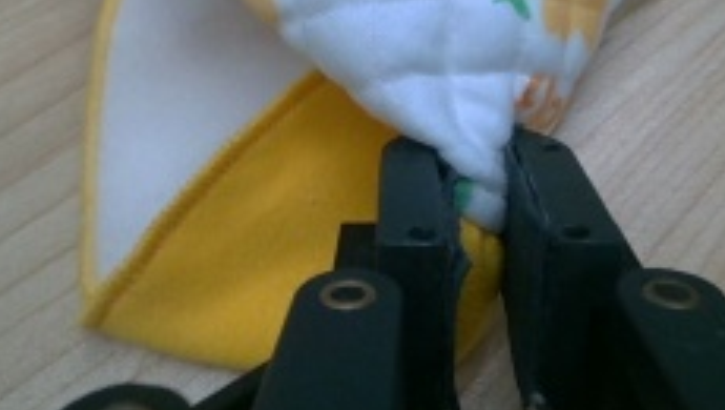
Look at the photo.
**Distance of the surface at (417, 357) from camera < 0.1 m?
Options: Yes | No**
Yes

**Distance of the surface at (458, 272) from camera < 0.15 m?
Options: No | Yes**
Yes

**Distance of the surface at (168, 121) from camera < 0.25 m?
Options: No | Yes**
Yes

**Distance of the surface at (578, 307) from camera < 0.04 m?
Options: No | Yes**
No

**Distance of the surface at (206, 184) from camera < 0.075 m?
Options: Yes | No**
No

**Distance of the surface at (679, 206) from camera < 0.2 m?
Options: Yes | No**
Yes

**i need the depth for the surface at (222, 351)
Options: 0.067 m | 0.095 m**
0.095 m

